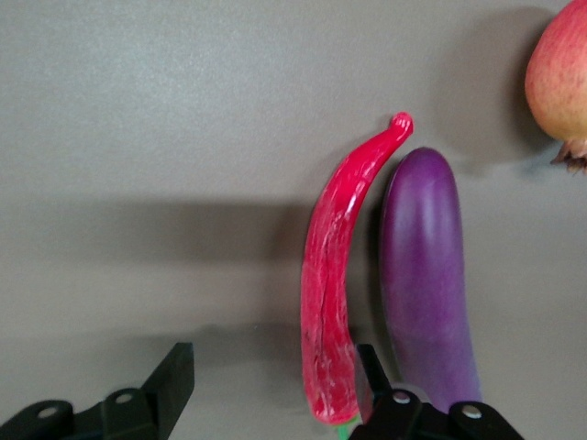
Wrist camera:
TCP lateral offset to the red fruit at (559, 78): 12.3 centimeters right.
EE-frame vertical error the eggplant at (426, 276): 3.9 centimeters up.
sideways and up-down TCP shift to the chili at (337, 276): 2.9 centimeters right, then 3.8 centimeters up.
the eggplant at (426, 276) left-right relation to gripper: Right.
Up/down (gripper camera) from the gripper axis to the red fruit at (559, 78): Up.
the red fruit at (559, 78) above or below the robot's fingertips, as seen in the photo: Above.
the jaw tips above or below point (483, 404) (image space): Above.
